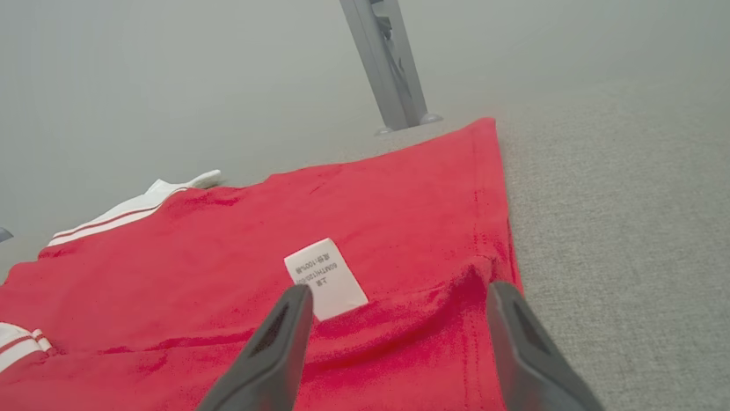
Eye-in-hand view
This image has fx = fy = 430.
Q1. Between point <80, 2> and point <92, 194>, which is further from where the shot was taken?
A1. point <92, 194>

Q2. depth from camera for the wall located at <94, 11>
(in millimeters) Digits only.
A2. 671

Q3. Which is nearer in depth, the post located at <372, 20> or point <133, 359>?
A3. point <133, 359>

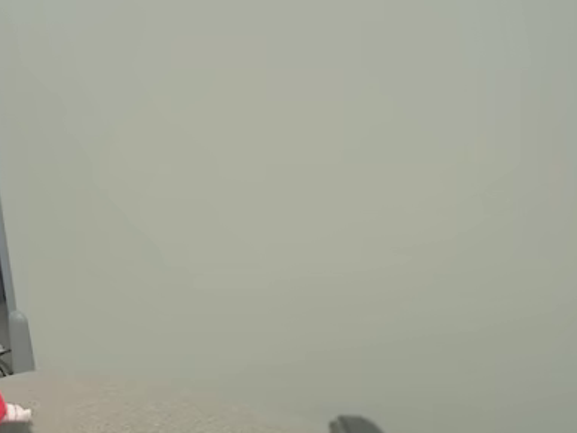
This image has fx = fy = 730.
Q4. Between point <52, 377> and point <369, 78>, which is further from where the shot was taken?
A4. point <369, 78>

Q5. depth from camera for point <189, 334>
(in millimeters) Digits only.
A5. 905

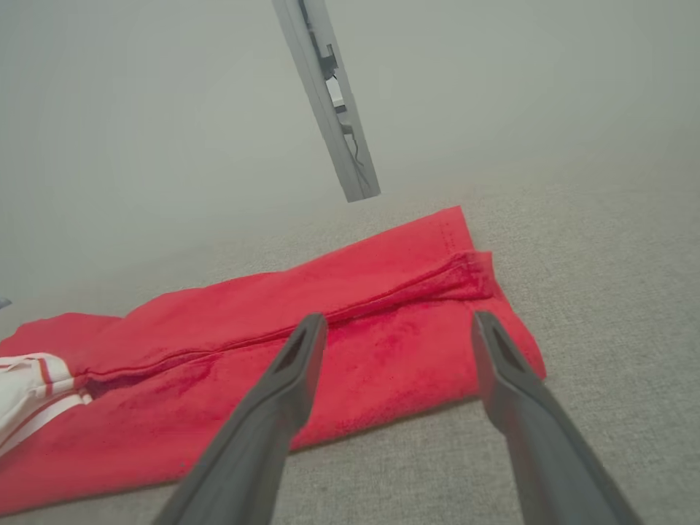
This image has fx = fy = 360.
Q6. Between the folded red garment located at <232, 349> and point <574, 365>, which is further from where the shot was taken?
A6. folded red garment located at <232, 349>

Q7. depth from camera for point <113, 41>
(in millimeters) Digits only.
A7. 619

